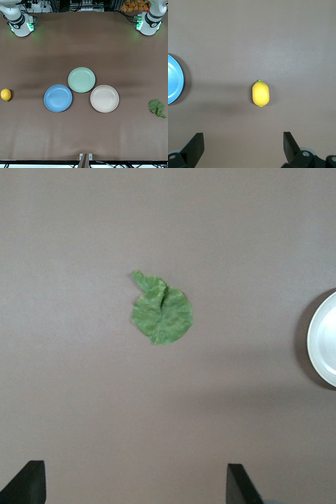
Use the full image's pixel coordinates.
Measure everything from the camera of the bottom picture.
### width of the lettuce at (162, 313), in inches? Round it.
4 in

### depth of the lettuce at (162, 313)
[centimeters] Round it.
58 cm

